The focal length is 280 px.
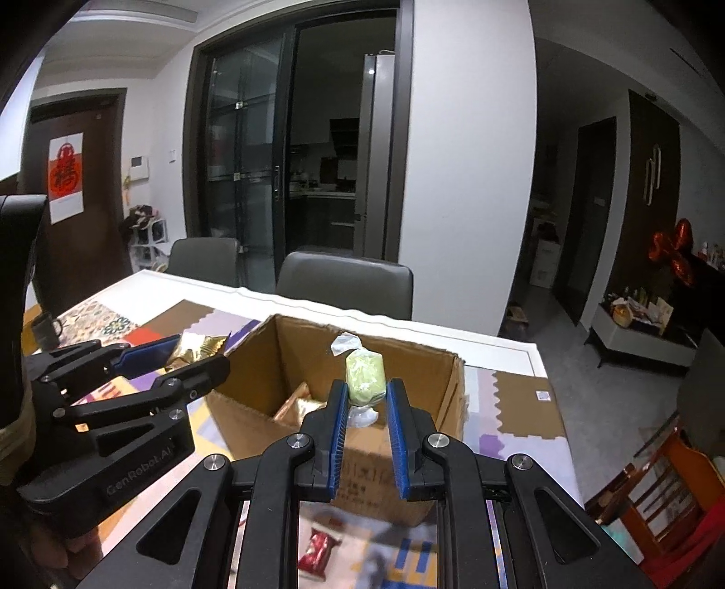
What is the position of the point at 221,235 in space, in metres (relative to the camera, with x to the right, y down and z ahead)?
(-1.039, -0.549, 1.768)

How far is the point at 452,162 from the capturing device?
1074 mm

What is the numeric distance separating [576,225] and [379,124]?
250.1 centimetres

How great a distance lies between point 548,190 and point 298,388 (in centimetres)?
391.8

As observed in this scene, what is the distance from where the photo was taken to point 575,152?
2122 millimetres

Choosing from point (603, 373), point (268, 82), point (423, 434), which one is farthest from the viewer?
point (603, 373)

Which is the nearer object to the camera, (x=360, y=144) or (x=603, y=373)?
(x=360, y=144)

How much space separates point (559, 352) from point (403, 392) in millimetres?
2229

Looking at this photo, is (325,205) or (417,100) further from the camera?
(325,205)

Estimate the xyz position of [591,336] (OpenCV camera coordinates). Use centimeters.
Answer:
(191.2, 20.9, 181.1)

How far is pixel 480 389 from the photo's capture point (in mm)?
444

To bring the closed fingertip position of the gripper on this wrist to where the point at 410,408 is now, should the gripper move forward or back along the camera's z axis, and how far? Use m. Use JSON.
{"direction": "back", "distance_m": 0.032}

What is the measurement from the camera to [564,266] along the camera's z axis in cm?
258.0

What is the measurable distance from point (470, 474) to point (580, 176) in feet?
11.378

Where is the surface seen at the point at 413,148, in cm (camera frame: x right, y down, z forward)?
(21.4, -73.7, 109.6)

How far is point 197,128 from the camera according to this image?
1.394m

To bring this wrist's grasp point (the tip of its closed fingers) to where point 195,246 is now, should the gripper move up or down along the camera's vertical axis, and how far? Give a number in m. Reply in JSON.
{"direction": "up", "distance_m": 0.281}

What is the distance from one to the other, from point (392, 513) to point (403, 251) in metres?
1.225

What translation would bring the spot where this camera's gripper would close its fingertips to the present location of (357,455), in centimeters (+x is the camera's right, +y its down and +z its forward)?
(-0.8, 6.5, 5.1)

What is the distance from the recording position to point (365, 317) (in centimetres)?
65.2

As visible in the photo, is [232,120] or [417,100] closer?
[417,100]

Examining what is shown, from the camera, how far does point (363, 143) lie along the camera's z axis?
1368mm

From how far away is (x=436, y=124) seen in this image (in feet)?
3.317

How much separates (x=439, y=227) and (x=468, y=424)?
1.038 m

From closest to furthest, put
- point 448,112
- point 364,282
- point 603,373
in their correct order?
1. point 364,282
2. point 448,112
3. point 603,373

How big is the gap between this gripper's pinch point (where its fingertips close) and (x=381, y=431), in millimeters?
257

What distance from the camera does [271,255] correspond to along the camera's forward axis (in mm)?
1716
